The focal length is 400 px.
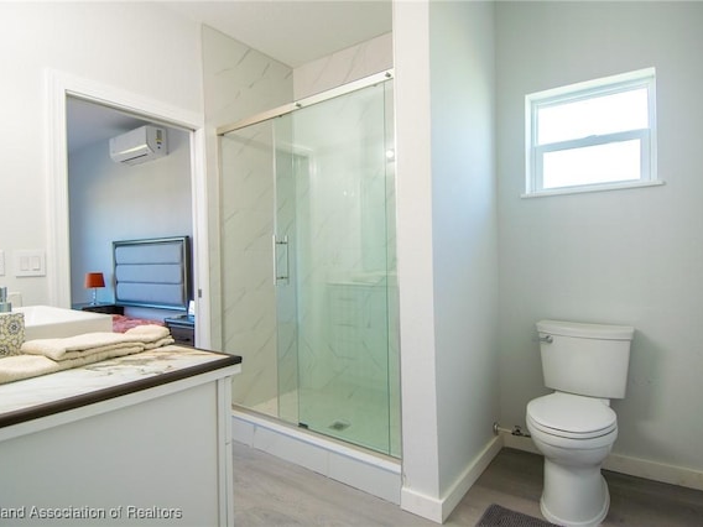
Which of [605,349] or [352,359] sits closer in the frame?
[605,349]

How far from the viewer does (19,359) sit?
3.15 ft

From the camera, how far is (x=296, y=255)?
272 cm

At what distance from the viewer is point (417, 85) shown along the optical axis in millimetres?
1680

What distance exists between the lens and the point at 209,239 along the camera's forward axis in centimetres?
267

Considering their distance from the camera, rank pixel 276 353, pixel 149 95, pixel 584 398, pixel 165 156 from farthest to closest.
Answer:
pixel 165 156 > pixel 276 353 > pixel 149 95 > pixel 584 398

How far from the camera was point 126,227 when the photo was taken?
4.61 metres

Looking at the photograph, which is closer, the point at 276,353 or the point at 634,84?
the point at 634,84

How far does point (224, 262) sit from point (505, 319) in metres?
1.87

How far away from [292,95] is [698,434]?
3.35m

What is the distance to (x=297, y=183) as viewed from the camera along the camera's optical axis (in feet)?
8.90

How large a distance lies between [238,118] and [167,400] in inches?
92.4

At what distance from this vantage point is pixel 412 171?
1699 millimetres

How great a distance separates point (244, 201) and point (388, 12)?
5.12 ft

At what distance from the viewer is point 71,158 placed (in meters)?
5.25

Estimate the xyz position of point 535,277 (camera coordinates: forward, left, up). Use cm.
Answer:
(225, -104, -8)

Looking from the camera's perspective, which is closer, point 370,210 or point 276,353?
point 370,210

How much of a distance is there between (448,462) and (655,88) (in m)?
2.04

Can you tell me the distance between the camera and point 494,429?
7.53 ft

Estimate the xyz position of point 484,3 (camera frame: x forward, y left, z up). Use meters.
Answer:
(2.22, -0.74, 1.45)

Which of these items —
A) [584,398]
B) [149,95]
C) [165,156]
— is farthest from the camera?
[165,156]

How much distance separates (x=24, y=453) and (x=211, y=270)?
1.98 m

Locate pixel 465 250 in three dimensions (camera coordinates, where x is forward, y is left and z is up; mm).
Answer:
(1952, -561, 64)
